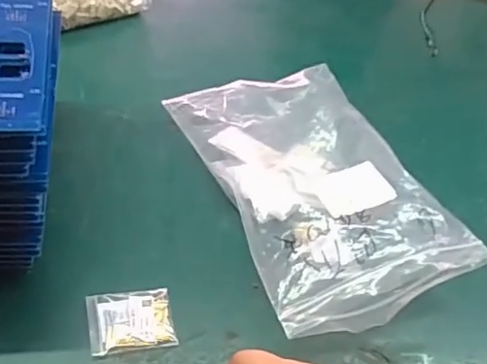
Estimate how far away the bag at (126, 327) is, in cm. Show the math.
Endpoints: (88, 328), (171, 315)
Actual size ≈ 6.0 cm
Size in pixels = √((171 − 88)² + (328 − 315)²) = 84 px
Focal length ≈ 570 px
Distance from the camera = focal length × actual size ÷ size in pixels = 570 × 6.0 ÷ 84 = 40.7 cm
